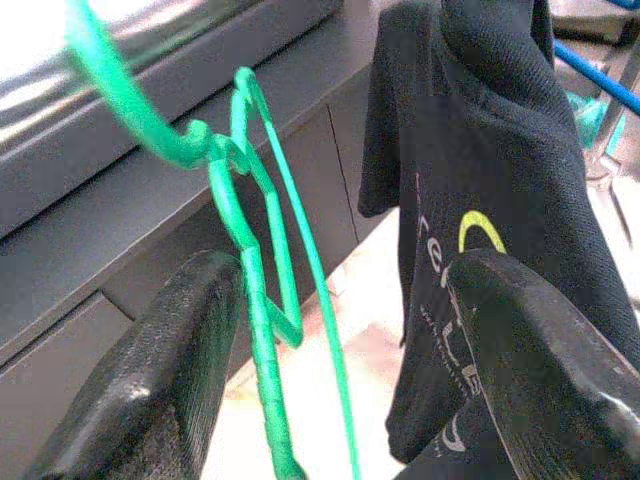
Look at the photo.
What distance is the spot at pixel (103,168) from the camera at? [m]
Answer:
It's about 0.547 m away.
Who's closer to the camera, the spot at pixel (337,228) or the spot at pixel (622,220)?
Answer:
Should be the spot at pixel (337,228).
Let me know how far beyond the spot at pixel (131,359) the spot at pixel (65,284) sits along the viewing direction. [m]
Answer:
Close to 0.356 m.
